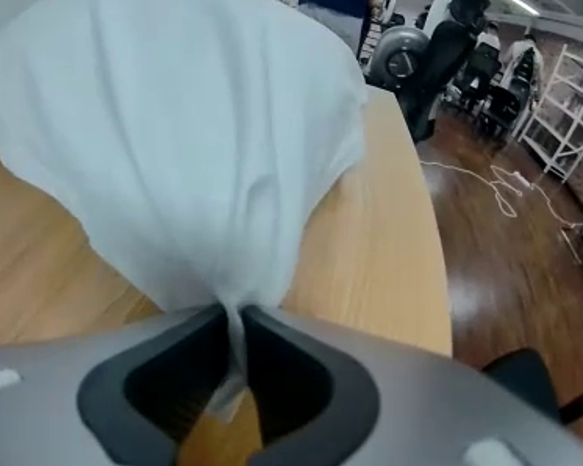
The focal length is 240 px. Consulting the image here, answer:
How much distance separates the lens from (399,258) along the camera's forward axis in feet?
0.736

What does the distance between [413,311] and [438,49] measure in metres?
1.314

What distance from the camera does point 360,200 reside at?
25.6 cm

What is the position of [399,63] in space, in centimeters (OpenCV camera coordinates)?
(58.9, -81.6, 99.2)

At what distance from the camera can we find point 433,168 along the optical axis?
195.5cm

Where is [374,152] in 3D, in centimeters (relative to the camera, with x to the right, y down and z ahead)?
(12.0, -11.0, 32.2)

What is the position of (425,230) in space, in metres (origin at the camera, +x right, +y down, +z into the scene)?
(0.147, 0.001, 0.252)

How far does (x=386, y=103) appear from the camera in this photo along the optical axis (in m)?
0.461

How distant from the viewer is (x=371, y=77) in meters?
1.093

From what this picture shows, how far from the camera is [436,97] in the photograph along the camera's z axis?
110.8cm

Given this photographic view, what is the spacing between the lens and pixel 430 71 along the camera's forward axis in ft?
3.201

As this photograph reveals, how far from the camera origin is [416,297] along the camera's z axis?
0.206 metres

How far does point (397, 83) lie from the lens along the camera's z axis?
1.067 m

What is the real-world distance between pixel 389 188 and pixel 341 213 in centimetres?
8.4
